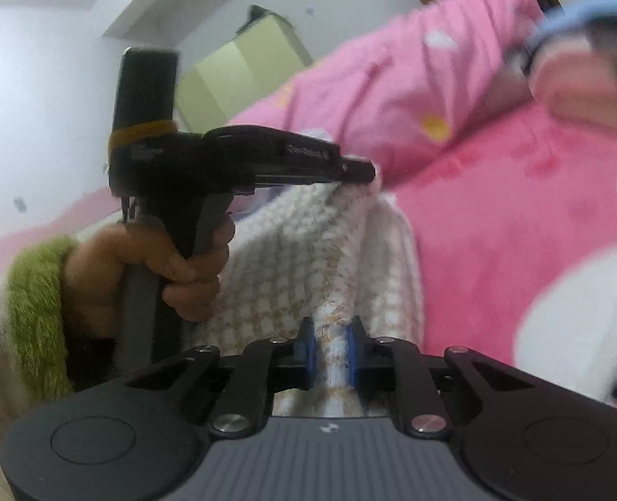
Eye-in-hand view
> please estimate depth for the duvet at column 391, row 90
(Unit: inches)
About 21.7 in.
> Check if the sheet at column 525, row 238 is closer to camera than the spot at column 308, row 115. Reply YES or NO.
YES
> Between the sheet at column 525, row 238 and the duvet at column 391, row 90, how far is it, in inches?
I'd say 18.0 in.
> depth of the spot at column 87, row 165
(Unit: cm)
Close to 158.1 cm.
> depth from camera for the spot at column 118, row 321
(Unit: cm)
Looks like 16.9 cm.
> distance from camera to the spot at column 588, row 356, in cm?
9.0 cm, roughly.
